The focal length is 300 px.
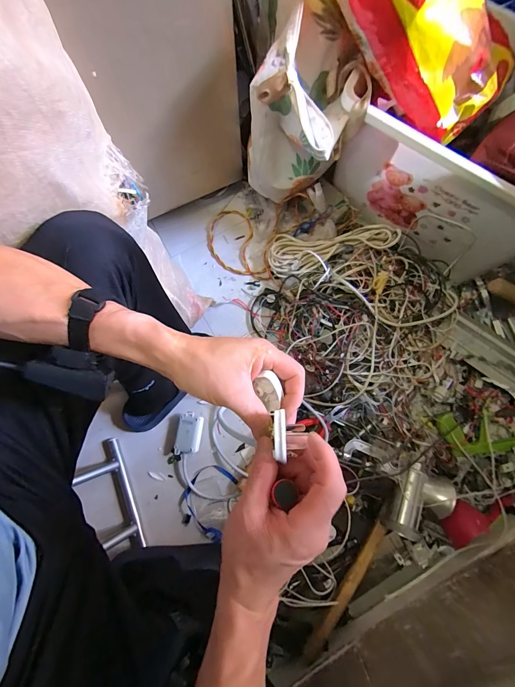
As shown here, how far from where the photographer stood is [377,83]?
0.525 meters

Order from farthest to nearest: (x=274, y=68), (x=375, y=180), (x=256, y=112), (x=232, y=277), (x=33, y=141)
(x=232, y=277) > (x=375, y=180) > (x=256, y=112) > (x=274, y=68) > (x=33, y=141)

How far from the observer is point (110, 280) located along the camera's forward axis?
0.383 m

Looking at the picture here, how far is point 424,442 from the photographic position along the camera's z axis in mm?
668

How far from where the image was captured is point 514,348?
2.311 ft

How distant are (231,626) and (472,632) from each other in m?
0.436

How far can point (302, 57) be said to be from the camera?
56.9cm

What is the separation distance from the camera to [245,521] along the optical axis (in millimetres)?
241

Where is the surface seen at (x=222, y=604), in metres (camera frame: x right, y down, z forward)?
(-0.027, 0.204, 0.237)

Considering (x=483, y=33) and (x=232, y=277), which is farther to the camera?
(x=232, y=277)

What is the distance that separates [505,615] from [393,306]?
551 mm

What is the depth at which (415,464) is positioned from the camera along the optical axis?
2.087 feet

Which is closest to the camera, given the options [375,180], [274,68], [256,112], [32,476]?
[32,476]

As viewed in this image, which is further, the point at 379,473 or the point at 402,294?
the point at 402,294

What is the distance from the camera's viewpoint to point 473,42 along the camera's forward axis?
50.0cm

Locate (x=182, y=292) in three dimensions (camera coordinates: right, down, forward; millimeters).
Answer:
(-168, -113, 679)

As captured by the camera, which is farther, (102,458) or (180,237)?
(180,237)

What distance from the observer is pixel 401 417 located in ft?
2.282

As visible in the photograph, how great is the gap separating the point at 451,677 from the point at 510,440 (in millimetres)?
454

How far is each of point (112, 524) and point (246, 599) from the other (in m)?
0.578

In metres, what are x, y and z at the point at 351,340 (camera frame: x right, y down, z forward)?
(0.210, -0.006, 0.680)

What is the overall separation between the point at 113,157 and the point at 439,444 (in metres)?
0.816

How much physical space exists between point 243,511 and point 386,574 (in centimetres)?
59.5
